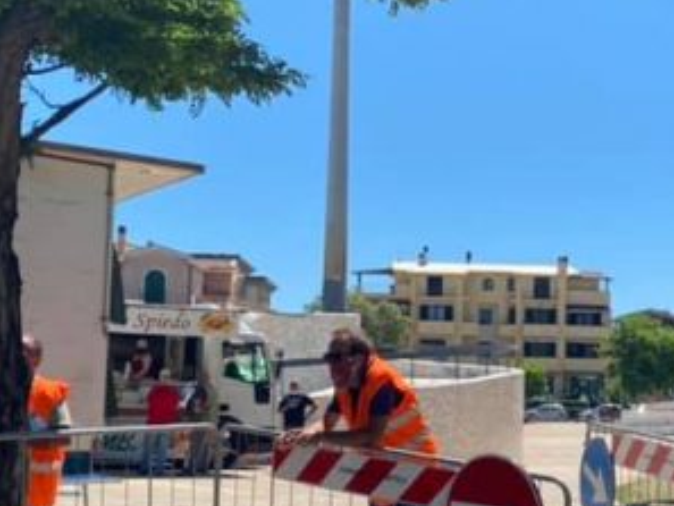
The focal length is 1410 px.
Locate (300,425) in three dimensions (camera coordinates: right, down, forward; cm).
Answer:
(-28, 135, 1116)

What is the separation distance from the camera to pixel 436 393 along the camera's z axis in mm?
22557

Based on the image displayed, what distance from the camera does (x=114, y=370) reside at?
25.8m

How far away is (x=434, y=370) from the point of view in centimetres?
2850

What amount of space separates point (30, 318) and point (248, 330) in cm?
1620

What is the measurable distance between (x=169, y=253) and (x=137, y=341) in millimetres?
42785

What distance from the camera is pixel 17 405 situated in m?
7.33

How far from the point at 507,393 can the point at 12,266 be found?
1823 cm

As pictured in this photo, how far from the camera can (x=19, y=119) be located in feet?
24.2

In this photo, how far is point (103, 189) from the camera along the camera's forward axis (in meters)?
11.9

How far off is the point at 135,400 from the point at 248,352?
247 centimetres

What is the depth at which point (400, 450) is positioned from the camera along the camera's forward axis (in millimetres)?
7873

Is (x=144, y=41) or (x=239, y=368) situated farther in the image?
(x=239, y=368)

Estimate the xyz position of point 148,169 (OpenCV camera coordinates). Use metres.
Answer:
(-1.66, -0.75, 13.01)

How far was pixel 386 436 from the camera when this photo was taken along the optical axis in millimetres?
7944

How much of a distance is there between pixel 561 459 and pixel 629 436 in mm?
17405

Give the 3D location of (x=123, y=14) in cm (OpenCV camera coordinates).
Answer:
(-97, -111, 679)

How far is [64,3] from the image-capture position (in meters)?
6.08

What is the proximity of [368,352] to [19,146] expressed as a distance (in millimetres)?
2200
